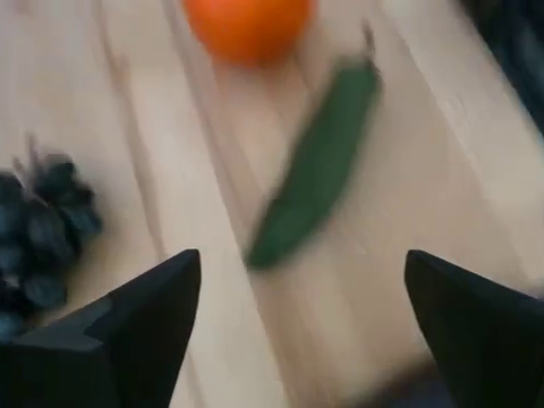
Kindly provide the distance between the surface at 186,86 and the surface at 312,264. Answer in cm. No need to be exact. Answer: Close to 14cm.
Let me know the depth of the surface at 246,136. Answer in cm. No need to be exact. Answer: I'd estimate 23cm.
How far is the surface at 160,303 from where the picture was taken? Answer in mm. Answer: Close to 77mm.
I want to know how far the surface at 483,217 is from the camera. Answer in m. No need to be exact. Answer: Looks like 0.21m.
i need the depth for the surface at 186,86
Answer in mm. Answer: About 246mm from the camera.
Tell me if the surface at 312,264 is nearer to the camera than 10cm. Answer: Nope
